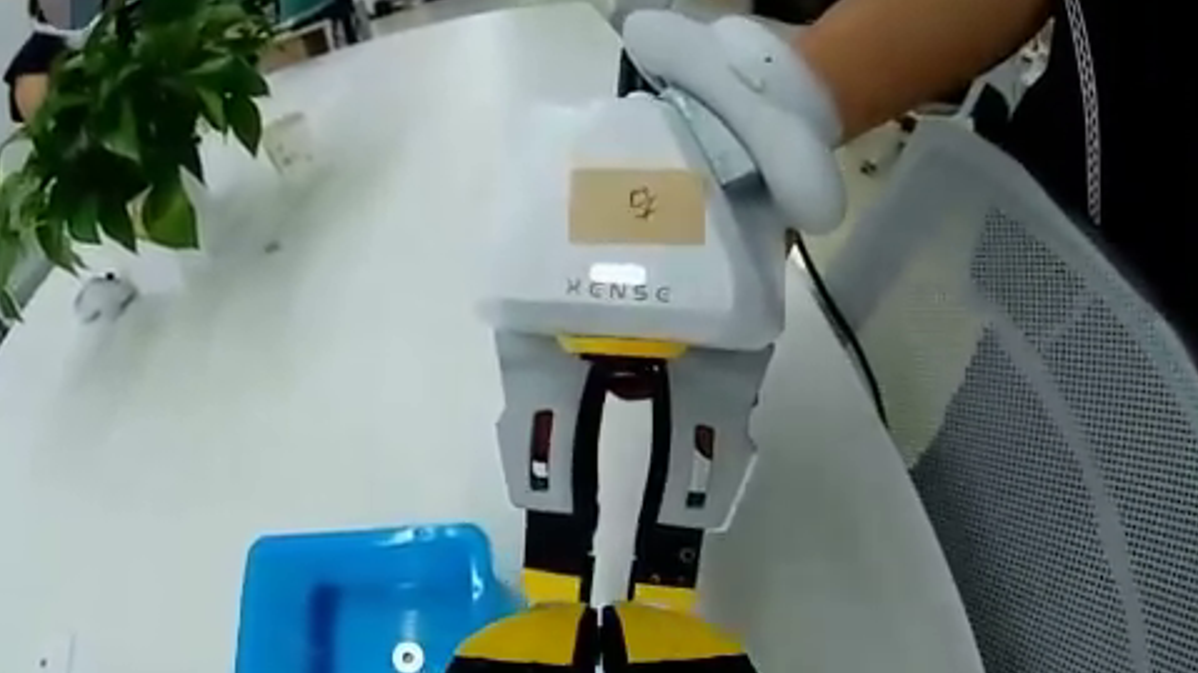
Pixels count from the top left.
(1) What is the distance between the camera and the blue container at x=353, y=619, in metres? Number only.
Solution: 0.226
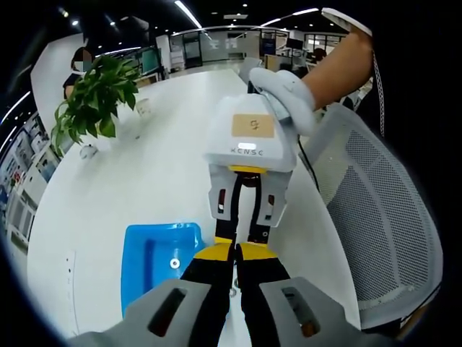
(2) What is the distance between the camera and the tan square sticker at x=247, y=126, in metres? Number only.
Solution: 0.088
